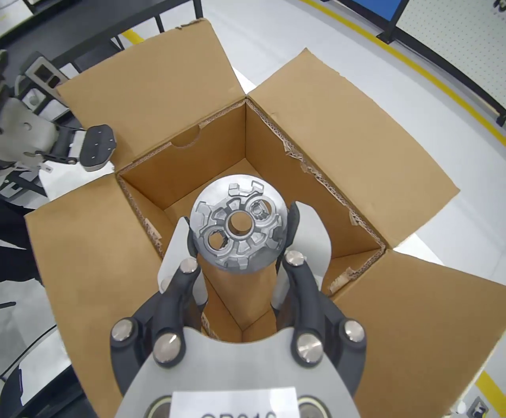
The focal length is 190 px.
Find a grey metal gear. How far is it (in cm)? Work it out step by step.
Location: (250, 251)
Edges: (190, 221), (286, 226)
Size in the image = sqrt((286 - 190)^2 + (226 - 221)^2) = 96 px
Real size: about 5.5 cm
Distance from the camera = focal length * real size / size in the image = 190 * 5.5 / 96 = 10.9 cm
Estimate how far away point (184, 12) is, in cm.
170.3
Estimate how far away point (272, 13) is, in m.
1.68
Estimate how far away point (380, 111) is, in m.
0.25
